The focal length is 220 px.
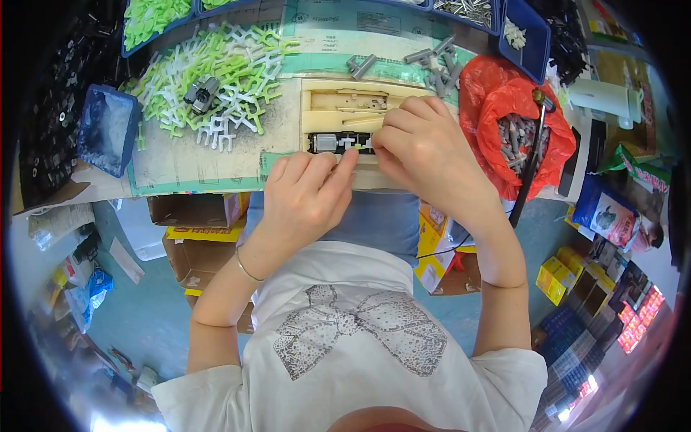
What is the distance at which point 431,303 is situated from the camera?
1469 millimetres

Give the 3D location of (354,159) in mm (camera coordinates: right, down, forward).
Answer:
(5, -56, 215)

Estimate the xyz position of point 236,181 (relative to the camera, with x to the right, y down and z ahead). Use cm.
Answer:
(-13.7, -4.3, 24.2)

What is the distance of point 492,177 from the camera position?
27.2cm

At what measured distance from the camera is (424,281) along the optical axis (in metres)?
0.830

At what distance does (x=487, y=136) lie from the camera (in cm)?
22.2

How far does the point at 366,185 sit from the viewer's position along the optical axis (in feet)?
0.886

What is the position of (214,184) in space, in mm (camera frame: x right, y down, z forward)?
(-169, -40, 239)

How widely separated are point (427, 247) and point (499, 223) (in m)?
0.700

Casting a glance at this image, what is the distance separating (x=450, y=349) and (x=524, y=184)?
0.283m

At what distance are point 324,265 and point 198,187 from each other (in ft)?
0.710

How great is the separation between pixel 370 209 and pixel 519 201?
10.23 inches

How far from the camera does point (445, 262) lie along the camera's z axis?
0.735 meters

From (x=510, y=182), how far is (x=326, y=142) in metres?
0.273

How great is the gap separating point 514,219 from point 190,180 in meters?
0.492

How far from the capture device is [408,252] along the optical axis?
417 millimetres

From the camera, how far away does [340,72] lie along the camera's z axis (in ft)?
0.672

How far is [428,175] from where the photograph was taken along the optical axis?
0.166 meters
